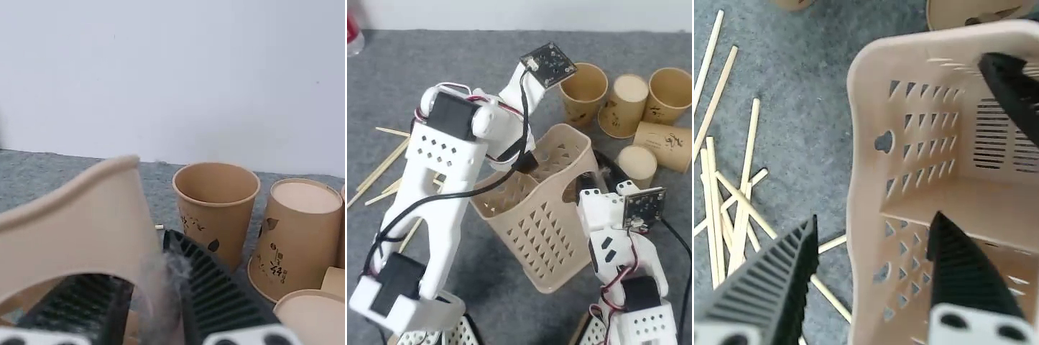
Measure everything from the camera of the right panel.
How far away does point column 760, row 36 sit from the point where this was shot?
29.5 centimetres

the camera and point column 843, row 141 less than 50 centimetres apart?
Yes

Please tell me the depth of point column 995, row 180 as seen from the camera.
26.9 centimetres

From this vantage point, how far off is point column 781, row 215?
29.9 centimetres

